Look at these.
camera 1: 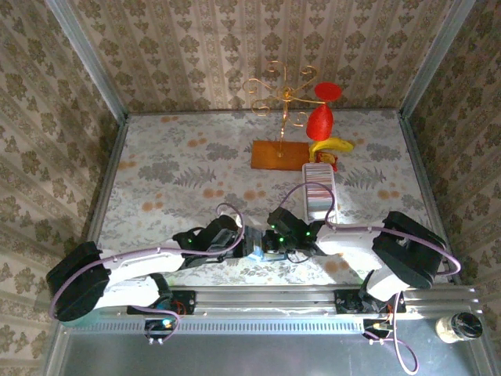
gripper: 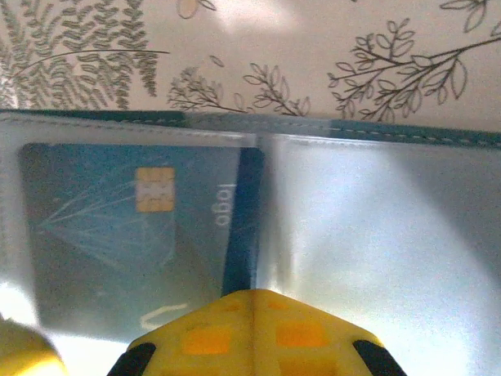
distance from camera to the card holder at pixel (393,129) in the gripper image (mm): 74
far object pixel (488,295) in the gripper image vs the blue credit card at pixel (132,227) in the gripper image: blue credit card at pixel (132,227) in the gripper image
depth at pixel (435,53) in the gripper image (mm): 68
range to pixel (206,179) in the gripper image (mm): 87
